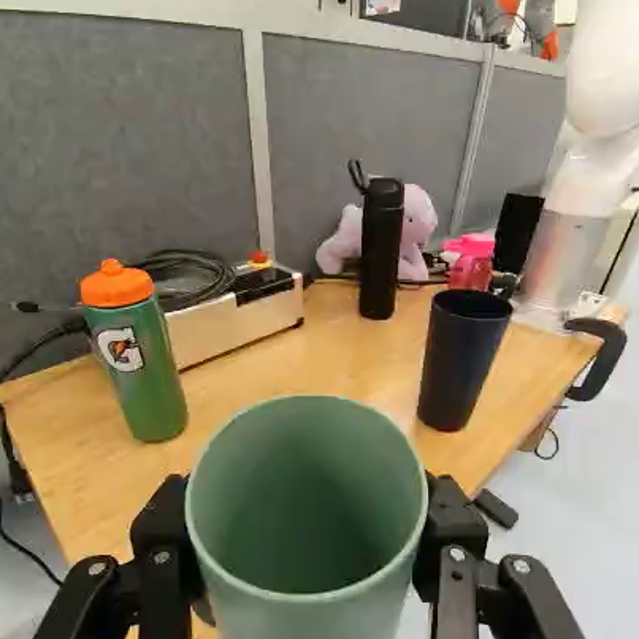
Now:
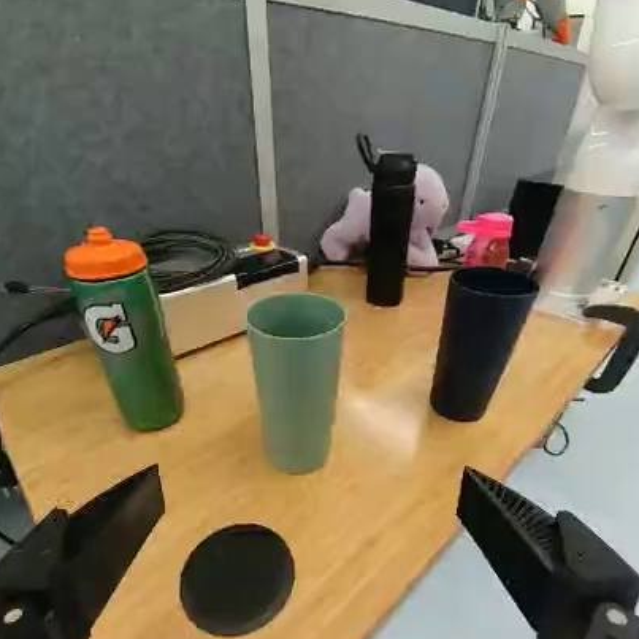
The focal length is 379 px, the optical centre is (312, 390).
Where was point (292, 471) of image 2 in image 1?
hidden
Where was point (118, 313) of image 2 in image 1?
[128, 336]
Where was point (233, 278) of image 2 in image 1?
[233, 296]
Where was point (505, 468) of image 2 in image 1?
[484, 475]
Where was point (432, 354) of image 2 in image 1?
[419, 366]
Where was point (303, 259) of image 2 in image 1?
[298, 277]
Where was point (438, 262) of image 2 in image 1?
[428, 276]
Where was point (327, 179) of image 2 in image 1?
[322, 195]
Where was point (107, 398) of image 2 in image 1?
[114, 411]
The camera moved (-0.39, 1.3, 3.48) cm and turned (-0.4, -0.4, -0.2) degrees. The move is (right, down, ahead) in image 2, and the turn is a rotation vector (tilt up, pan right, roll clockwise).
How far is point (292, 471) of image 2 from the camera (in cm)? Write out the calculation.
In image 1: hidden, so can't triangulate
Estimated depth ~ 39.4 cm
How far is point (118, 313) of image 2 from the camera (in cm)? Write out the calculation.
In image 1: (128, 336)
Lens distortion: small
Corrected for the turn = (128, 336) rotated by (0.4, 0.4, 0.2) degrees = (131, 333)
Parallax in y = 333 - 313 = 20 px
Pixels from centre = 333 - 390 = -57 px
Depth = (focal length * move down - pixels from centre * move ahead) / parallax = (379 * 1.3 - (-57) * 3.48) / 20 = (492.7 - (-198.36)) / 20 = 691.06 / 20 = 34.6 cm
